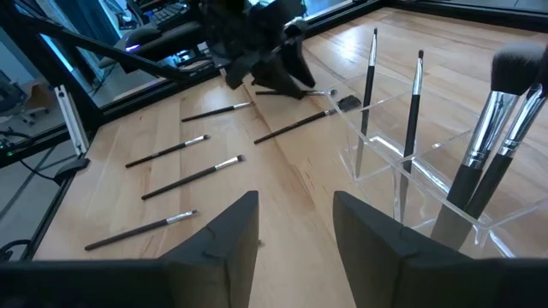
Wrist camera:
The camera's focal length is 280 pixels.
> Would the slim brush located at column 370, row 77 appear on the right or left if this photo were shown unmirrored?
right
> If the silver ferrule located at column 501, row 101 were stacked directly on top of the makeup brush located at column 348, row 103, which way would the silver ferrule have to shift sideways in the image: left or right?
left
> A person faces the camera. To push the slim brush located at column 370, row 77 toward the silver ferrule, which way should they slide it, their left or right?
left
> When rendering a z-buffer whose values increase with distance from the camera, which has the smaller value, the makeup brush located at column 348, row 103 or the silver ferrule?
the silver ferrule
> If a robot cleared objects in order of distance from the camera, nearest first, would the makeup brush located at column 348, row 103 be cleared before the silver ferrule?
no
